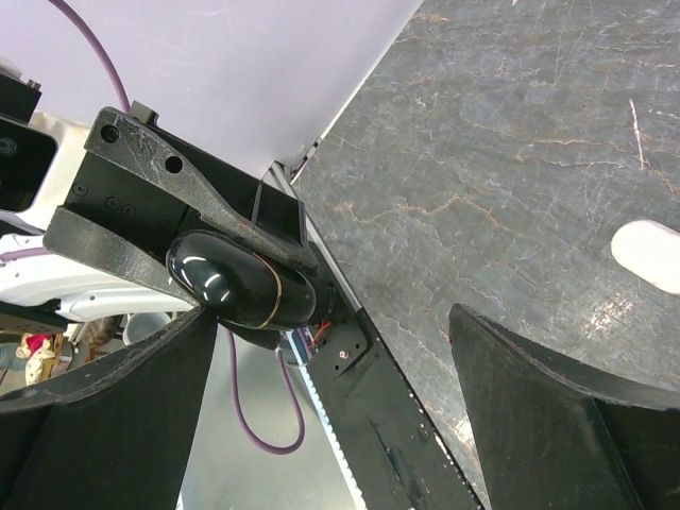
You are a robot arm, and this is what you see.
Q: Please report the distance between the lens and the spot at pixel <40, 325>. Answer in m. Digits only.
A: 0.449
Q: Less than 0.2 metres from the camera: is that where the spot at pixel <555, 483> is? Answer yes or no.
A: Yes
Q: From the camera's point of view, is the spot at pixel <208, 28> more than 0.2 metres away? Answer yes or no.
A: Yes
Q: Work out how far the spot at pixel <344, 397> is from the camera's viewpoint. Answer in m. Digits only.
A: 0.492
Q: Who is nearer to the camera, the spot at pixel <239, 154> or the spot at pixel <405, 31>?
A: spot at pixel <405, 31>
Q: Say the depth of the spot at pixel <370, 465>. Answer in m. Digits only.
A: 0.443
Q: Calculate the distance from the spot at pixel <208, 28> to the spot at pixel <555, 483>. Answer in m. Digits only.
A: 0.648
